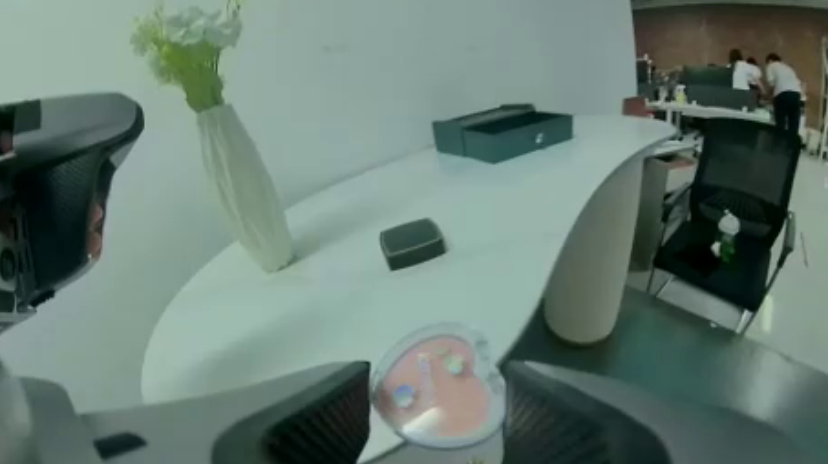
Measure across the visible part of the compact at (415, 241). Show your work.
Actual size ≈ 6.5 cm
Edge pixels: (382, 253), (441, 233)
Apparent size = √((441 - 382)² + (253 - 233)²) = 62 px
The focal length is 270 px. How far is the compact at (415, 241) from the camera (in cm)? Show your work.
Depth = focal length · actual size / apparent size = 270 · 6.5 / 62 = 28.3 cm
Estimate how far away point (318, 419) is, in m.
0.075
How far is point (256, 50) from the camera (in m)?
0.482
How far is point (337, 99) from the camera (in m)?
0.618
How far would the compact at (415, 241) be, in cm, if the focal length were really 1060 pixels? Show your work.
Depth = focal length · actual size / apparent size = 1060 · 6.5 / 62 = 111.1 cm
